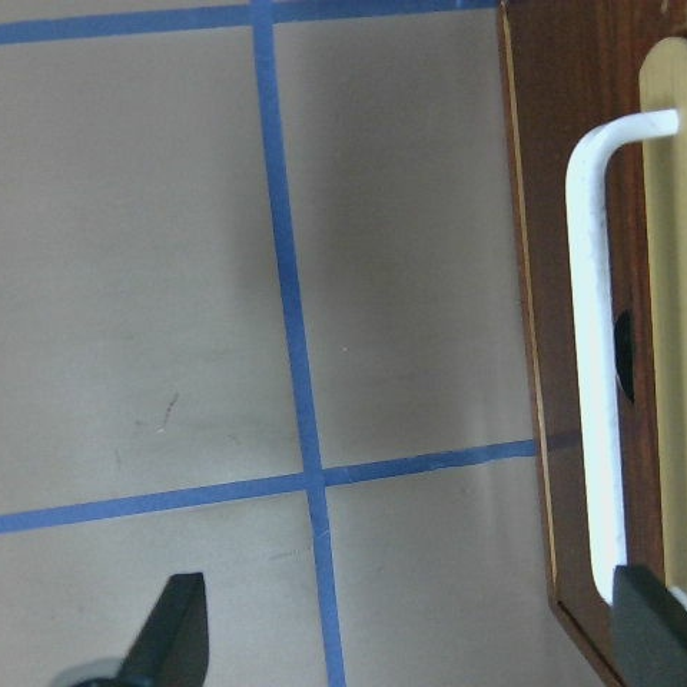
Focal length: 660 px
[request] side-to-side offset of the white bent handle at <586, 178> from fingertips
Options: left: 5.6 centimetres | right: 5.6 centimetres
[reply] right: 5.6 centimetres
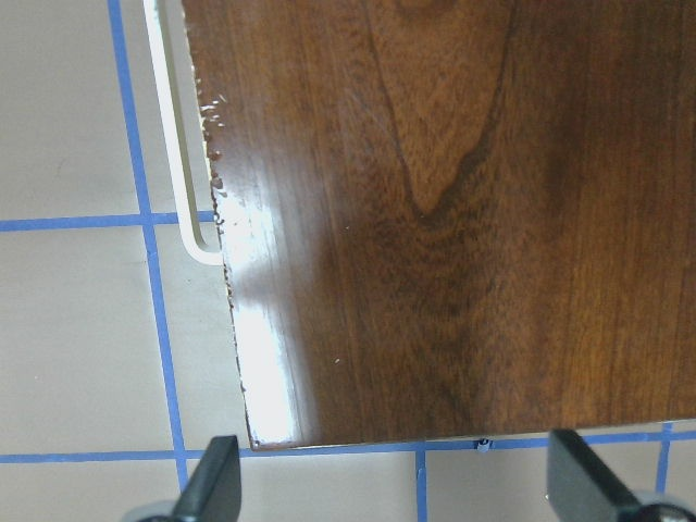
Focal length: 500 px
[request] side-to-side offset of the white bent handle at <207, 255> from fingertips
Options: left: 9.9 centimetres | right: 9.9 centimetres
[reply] left: 9.9 centimetres
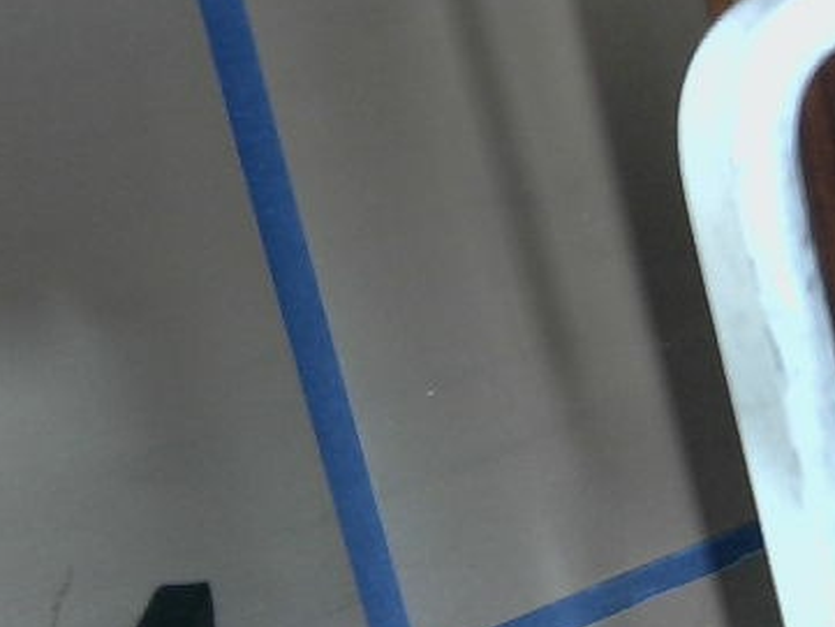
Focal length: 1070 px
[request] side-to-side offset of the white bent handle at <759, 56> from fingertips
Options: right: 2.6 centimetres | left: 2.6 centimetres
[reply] right: 2.6 centimetres
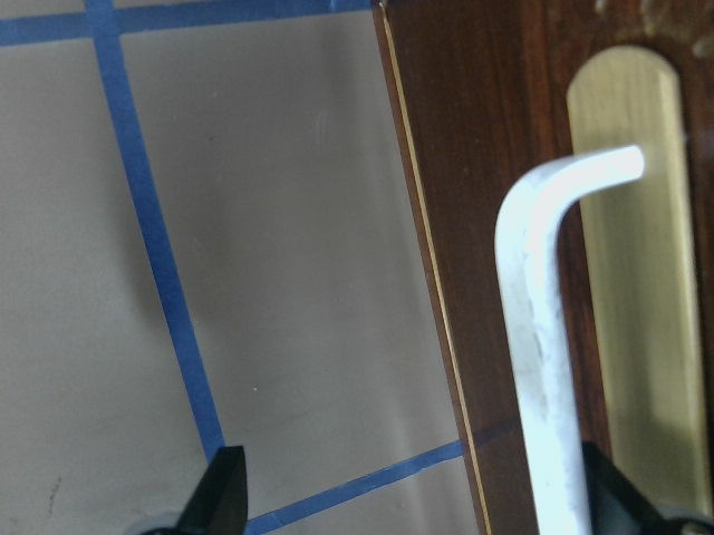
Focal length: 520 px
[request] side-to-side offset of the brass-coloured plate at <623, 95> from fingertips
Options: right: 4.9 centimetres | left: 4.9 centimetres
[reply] right: 4.9 centimetres
